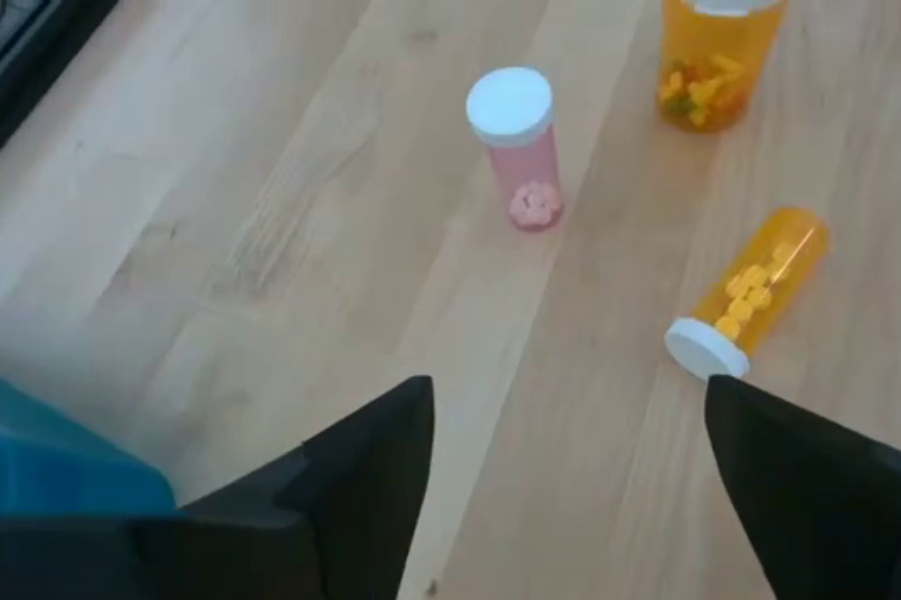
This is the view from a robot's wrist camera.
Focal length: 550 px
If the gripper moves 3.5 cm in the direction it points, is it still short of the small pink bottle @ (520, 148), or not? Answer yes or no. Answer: yes
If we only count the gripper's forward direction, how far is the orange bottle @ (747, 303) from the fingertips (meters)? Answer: 0.07
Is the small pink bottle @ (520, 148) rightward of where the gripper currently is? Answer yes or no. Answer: no
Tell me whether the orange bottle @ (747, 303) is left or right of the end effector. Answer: right
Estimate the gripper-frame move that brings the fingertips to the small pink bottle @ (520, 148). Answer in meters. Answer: 0.01 to the left, 0.04 up and 0.08 forward
